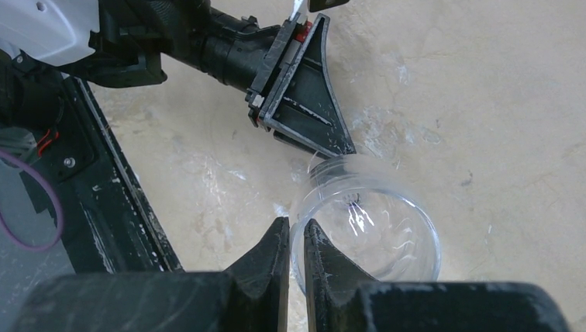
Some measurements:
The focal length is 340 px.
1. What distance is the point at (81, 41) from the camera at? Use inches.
Roughly 9.7 in.
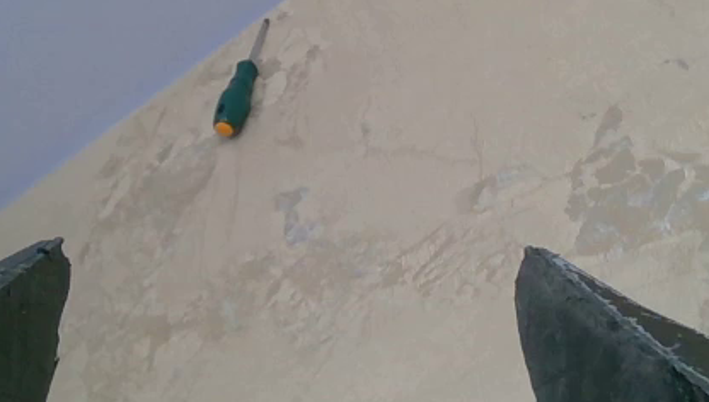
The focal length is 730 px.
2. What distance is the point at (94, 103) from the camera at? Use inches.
Roughly 29.3 in.
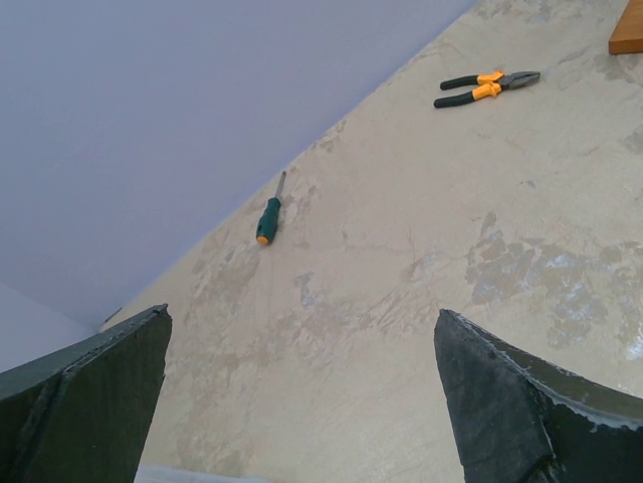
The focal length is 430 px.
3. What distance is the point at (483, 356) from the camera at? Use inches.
Roughly 4.0 in.
